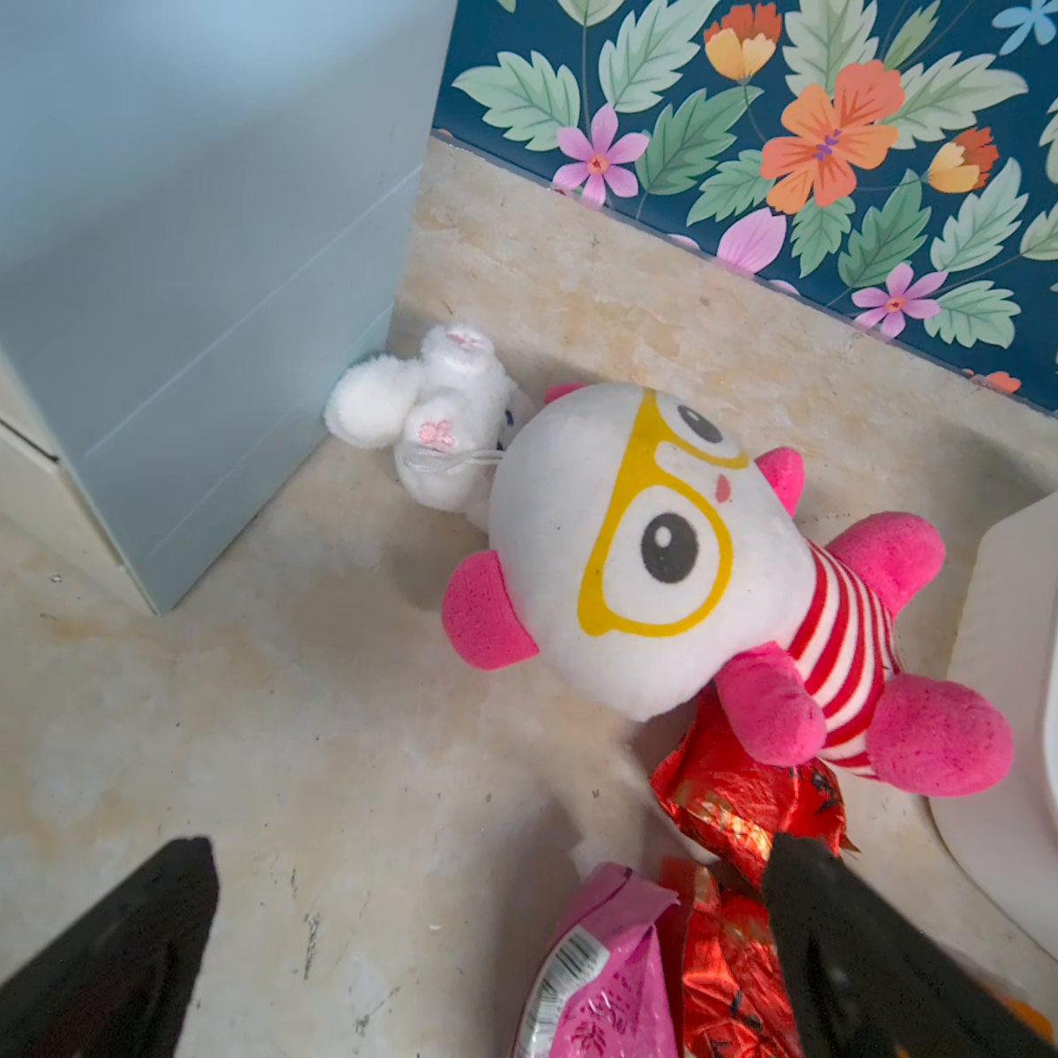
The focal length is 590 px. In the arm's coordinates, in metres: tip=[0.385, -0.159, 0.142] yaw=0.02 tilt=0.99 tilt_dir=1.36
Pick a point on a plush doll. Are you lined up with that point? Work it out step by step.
Plush doll: at (650, 575)
Going straight down, the gripper lands at: (382, 864)
Offset right in the image ≈ 0.066 m
Offset up in the image ≈ 0.076 m
Image right, in the arm's axes = (cos(yaw), sin(yaw)) = (cos(0.02), sin(0.02)) = (1.000, 0.020)
Image up, in the arm's axes = (-sin(yaw), cos(yaw)) = (-0.020, 1.000)
Move = offset right · image right + offset up · image up = 0.066 · (1.000, 0.020) + 0.076 · (-0.020, 1.000) = (0.064, 0.077) m
Goal = tip + move = (0.385, -0.159) + (0.064, 0.077) = (0.449, -0.082) m
Distance to move = √(0.064² + 0.077²) = 0.100 m
Lined up (within 0.02 m)? 0.100 ≥ 0.02, so no
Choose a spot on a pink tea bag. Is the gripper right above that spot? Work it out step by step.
Pink tea bag: at (597, 1011)
Going straight down, the gripper lands at: (382, 864)
Offset right in the image ≈ 0.061 m
Offset up in the image ≈ -0.036 m
Image right, in the arm's axes = (cos(yaw), sin(yaw)) = (cos(0.02), sin(0.02)) = (1.000, 0.020)
Image up, in the arm's axes = (-sin(yaw), cos(yaw)) = (-0.020, 1.000)
Move = offset right · image right + offset up · image up = 0.061 · (1.000, 0.020) + (-0.036) · (-0.020, 1.000) = (0.062, -0.035) m
Goal = tip + move = (0.385, -0.159) + (0.062, -0.035) = (0.447, -0.194) m
Distance to move = √(0.062² + (-0.035)²) = 0.071 m
Lined up (within 0.02 m)? 0.071 ≥ 0.02, so no
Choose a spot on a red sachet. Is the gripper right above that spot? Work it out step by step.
Red sachet: at (733, 802)
Going straight down, the gripper lands at: (382, 864)
Offset right in the image ≈ 0.122 m
Offset up in the image ≈ 0.018 m
Image right, in the arm's axes = (cos(yaw), sin(yaw)) = (cos(0.02), sin(0.02)) = (1.000, 0.020)
Image up, in the arm's axes = (-sin(yaw), cos(yaw)) = (-0.020, 1.000)
Move = offset right · image right + offset up · image up = 0.122 · (1.000, 0.020) + 0.018 · (-0.020, 1.000) = (0.122, 0.020) m
Goal = tip + move = (0.385, -0.159) + (0.122, 0.020) = (0.507, -0.139) m
Distance to move = √(0.122² + 0.020²) = 0.124 m
Lined up (within 0.02 m)? 0.124 ≥ 0.02, so no
